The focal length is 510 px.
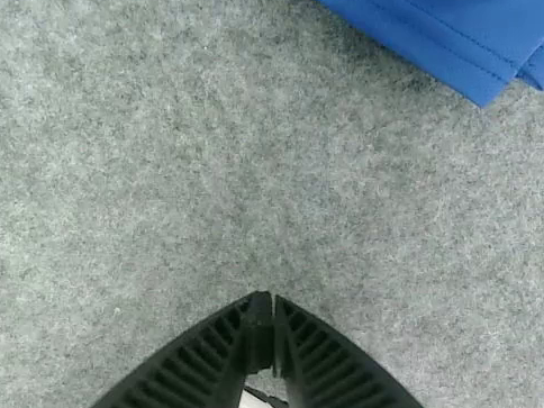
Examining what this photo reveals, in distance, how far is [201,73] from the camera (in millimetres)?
215

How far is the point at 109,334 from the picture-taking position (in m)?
0.233

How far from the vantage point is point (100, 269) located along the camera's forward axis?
229 mm

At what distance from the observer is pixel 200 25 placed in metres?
0.212

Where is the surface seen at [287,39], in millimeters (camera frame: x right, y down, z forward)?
(6, -68, 213)

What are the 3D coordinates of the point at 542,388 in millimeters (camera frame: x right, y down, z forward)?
(128, 87, 230)

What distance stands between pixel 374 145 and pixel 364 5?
57mm

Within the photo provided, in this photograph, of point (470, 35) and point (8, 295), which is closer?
point (470, 35)

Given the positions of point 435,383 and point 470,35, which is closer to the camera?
point 470,35

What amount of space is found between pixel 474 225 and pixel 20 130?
199mm

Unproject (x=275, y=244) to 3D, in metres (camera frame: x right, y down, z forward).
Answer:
(0.002, 0.018, 0.226)

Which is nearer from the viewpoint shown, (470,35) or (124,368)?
(470,35)

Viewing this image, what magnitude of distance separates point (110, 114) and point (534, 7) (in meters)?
0.168

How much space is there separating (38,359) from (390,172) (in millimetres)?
180

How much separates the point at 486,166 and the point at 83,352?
199 millimetres

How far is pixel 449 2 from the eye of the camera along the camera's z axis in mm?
185

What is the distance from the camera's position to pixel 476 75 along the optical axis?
18.9cm

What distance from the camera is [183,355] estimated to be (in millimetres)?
108

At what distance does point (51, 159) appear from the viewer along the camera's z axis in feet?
0.728

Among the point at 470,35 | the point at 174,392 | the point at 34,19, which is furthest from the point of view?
the point at 34,19

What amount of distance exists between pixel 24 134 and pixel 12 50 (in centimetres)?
3.4

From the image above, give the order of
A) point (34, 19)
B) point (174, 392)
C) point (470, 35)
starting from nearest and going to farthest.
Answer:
point (174, 392) < point (470, 35) < point (34, 19)

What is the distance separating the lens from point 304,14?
0.211 meters
